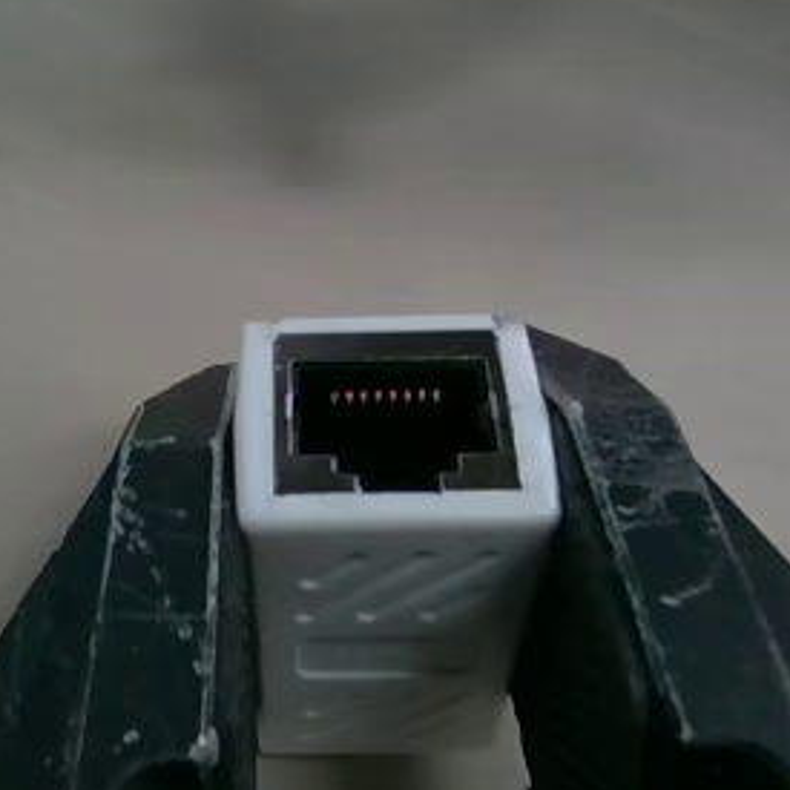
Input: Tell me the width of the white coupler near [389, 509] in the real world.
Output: 1.9cm
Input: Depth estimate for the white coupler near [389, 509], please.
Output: 7.1cm
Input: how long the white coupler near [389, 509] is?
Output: 3.4cm
